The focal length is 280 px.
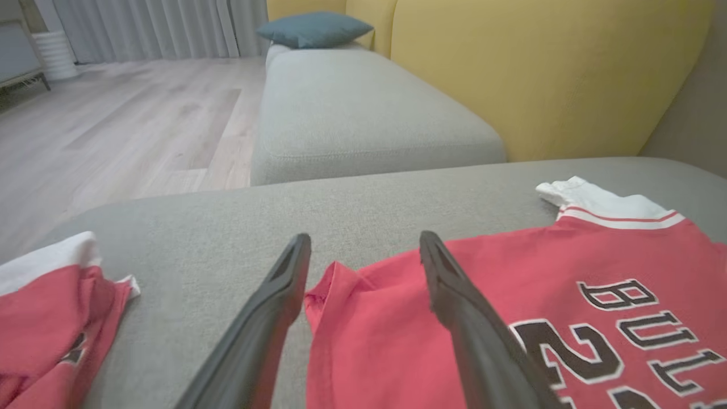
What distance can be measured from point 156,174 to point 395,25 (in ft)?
4.104

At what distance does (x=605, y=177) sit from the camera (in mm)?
404

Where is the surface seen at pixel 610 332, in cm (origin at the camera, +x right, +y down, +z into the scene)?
(18.6, 8.7, 20.2)

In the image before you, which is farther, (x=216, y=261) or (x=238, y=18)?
(x=238, y=18)

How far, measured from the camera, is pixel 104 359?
0.184 meters

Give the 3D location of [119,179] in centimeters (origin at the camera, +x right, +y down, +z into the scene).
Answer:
(-94.5, -14.5, 104.3)

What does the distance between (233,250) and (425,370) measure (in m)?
0.201

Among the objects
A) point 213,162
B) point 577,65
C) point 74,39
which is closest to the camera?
point 577,65

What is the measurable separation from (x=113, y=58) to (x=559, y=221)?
420.4 centimetres

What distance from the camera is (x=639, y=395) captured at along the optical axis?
168 millimetres

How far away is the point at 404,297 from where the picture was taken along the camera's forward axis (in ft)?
0.659

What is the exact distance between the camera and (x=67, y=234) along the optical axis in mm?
288

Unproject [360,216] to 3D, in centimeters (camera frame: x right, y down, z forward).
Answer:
(-0.3, 0.0, 31.0)

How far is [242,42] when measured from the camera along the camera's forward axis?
303.2 centimetres

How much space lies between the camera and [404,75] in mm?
982

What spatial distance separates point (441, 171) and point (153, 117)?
1830 mm

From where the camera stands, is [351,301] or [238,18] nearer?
[351,301]

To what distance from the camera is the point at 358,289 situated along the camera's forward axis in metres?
0.211

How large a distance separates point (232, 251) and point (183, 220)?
9.4 cm

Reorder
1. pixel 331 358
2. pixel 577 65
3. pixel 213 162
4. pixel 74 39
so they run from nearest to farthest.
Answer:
1. pixel 331 358
2. pixel 577 65
3. pixel 213 162
4. pixel 74 39

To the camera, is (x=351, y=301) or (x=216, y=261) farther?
(x=216, y=261)

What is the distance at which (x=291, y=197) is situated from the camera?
0.349 m

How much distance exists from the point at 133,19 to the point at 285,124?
3525mm
